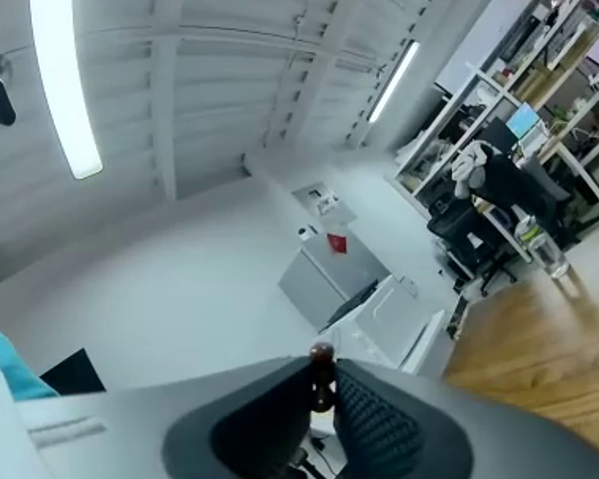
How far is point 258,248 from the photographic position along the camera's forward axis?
2.308 m

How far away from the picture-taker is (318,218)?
2519mm

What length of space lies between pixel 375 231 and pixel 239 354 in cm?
190.9

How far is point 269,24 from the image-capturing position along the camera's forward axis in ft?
5.538

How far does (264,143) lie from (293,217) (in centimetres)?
101.8

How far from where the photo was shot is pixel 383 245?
257.6 cm

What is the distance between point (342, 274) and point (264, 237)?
39.05 inches

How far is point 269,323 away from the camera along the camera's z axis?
1.942 metres

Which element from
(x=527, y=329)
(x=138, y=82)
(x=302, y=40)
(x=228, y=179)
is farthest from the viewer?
(x=228, y=179)

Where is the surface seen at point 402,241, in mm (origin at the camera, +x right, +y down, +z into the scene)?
(1240, 19, 2717)

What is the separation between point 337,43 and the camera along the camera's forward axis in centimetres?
204.0

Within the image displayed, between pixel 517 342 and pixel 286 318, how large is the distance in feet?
5.775

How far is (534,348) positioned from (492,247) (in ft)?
6.999

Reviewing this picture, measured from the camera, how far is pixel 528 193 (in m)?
1.243

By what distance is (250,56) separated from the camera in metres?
1.830

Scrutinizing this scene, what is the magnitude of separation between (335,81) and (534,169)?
2.358 m

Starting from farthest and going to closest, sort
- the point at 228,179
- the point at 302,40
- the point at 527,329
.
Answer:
1. the point at 228,179
2. the point at 302,40
3. the point at 527,329

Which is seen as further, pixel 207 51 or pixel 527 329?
pixel 207 51

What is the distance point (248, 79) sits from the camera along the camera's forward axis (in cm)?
201.0

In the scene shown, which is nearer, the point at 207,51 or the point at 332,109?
the point at 207,51

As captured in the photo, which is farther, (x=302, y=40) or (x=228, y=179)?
(x=228, y=179)

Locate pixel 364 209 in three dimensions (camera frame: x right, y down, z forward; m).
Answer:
(0.787, -0.371, 2.827)

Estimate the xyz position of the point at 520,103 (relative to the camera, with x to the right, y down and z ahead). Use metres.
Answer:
(2.361, -1.519, 1.739)
